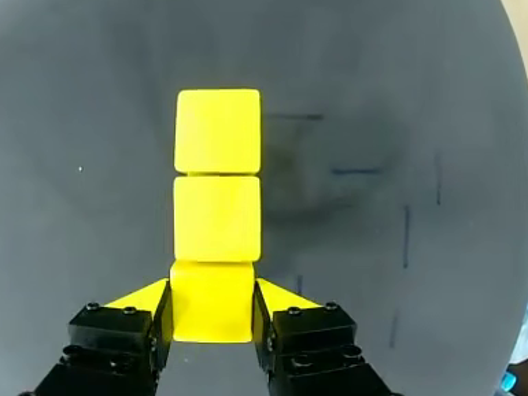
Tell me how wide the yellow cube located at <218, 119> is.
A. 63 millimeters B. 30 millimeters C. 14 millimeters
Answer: B. 30 millimeters
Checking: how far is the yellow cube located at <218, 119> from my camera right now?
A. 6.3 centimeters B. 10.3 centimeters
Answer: B. 10.3 centimeters
